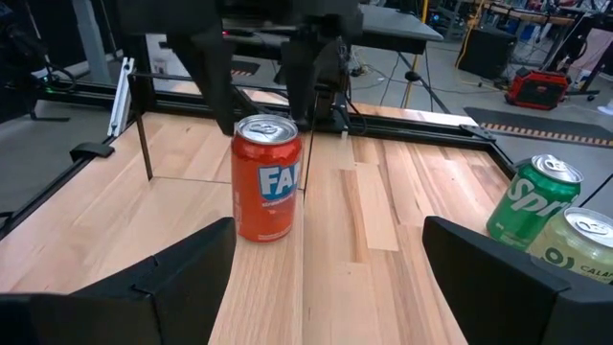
- Suppose the picture is spun 180°: on which side of the green can at (543, 191) does the orange-red can at (266, 144) land, left or right?
- Right.
- With left and right reversed by mistake, which of the green can at (543, 191) or the orange-red can at (266, 144) would be picked as 'the one on the left'?
- The green can.
